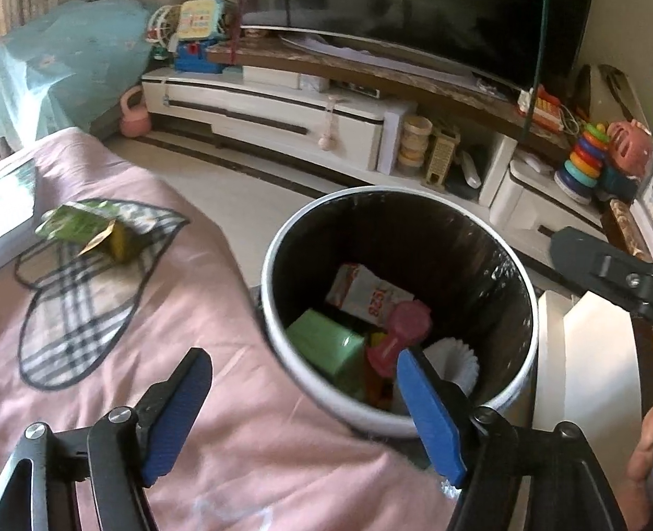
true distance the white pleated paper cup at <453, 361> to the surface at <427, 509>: 13.9 centimetres
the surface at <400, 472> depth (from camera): 15.0 centimetres
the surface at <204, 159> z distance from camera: 121.4 centimetres
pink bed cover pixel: <213, 473>
